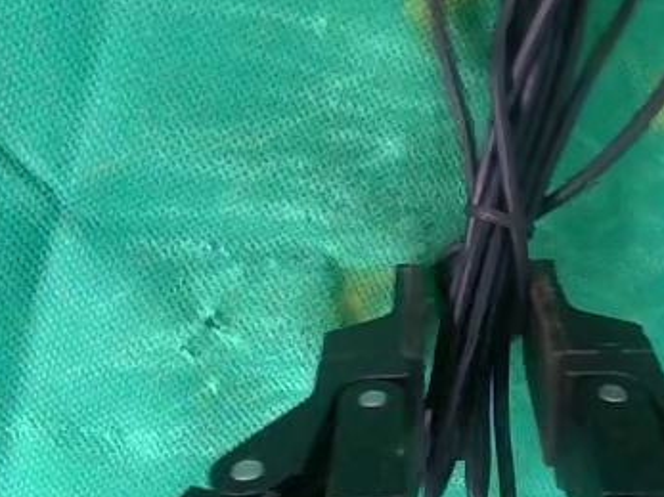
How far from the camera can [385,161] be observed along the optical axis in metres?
0.164

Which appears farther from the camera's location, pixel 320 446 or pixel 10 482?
pixel 10 482

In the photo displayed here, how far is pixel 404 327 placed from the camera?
128 millimetres

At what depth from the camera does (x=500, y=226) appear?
0.460 feet

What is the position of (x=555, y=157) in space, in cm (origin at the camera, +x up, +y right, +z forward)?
(1.7, 4.2, 15.3)

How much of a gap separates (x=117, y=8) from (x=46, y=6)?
0.011 meters

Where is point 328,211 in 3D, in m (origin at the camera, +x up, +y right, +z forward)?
(0.007, 0.000, 0.164)

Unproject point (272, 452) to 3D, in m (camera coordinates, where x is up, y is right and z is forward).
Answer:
(-0.025, -0.007, 0.101)

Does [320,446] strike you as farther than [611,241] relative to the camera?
No

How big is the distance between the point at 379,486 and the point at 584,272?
10.0 centimetres

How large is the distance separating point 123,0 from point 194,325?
61 millimetres

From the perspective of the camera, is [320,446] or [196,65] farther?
[196,65]

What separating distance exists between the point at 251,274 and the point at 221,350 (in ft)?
0.055

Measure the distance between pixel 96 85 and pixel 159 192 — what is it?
0.071 ft

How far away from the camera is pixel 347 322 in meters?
0.170

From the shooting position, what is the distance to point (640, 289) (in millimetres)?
179

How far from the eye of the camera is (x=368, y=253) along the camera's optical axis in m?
0.168

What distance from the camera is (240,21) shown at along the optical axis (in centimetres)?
15.4

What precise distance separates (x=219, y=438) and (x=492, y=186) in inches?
3.00

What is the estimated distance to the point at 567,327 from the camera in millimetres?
124

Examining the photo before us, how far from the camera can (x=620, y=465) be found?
0.091 meters
